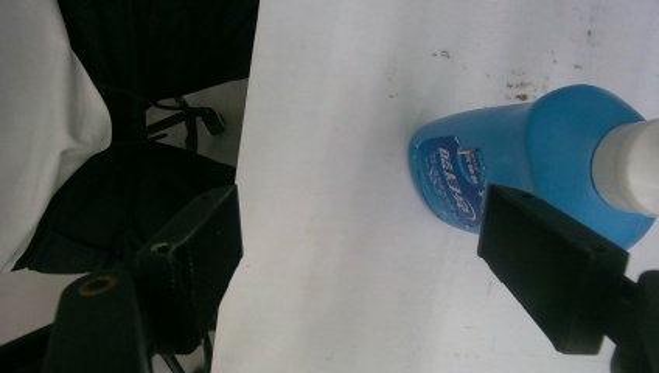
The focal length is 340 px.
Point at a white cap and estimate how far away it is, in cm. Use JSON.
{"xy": [625, 160], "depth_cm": 11.4}
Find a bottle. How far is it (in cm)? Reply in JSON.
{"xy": [566, 146], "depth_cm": 13.2}
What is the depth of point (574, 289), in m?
0.067
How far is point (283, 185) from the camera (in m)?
0.286
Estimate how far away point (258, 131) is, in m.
0.282
